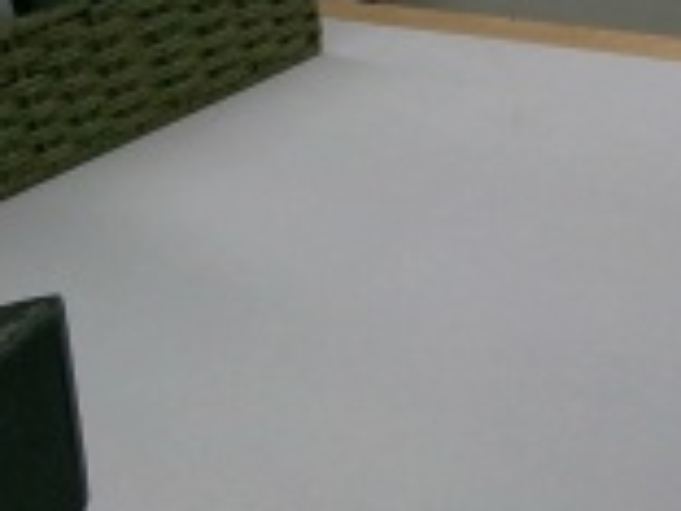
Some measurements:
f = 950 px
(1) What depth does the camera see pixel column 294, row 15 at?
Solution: 54.9 centimeters
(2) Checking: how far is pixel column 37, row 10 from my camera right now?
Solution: 44.3 centimeters
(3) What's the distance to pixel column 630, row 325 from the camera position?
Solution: 28.7 centimeters
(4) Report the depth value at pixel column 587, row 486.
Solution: 23.2 centimeters
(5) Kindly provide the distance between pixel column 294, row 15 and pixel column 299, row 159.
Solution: 14.3 centimeters
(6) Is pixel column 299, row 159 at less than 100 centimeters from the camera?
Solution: Yes
